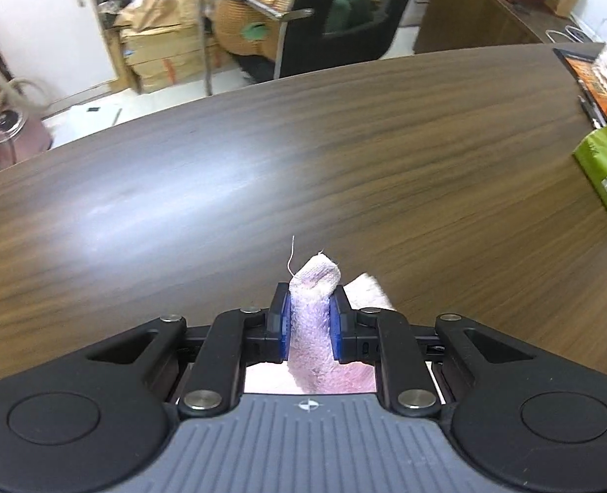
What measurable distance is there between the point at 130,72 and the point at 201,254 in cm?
128.1

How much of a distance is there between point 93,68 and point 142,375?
4.878 ft

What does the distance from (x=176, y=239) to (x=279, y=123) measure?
0.165 metres

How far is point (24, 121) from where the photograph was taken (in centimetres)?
98.7

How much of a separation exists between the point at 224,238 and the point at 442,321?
24.8 centimetres

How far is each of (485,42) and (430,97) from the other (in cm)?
98.6

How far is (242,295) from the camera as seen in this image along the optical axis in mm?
304

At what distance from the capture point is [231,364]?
76mm

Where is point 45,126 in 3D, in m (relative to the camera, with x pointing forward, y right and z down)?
(1.178, -1.068, -0.457)

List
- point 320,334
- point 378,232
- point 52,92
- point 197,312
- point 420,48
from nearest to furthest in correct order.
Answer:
point 320,334, point 197,312, point 378,232, point 52,92, point 420,48

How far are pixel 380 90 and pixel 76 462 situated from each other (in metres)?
0.451

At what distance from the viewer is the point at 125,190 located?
331 mm

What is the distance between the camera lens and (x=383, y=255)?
32.8 cm

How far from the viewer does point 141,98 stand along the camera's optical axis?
1.309 meters

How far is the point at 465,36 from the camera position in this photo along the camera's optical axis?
3.748 ft

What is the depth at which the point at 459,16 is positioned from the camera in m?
1.115

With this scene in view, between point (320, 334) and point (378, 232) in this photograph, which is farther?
point (378, 232)

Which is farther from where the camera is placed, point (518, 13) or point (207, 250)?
point (518, 13)

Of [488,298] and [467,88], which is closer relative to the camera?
[488,298]

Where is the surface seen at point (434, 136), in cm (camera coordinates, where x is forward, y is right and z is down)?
(38.9, 15.0, -12.4)

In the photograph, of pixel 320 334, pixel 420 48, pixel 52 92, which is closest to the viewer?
pixel 320 334

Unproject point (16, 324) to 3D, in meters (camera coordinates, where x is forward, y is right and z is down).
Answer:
(0.267, -0.273, 0.084)

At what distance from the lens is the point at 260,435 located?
53 mm
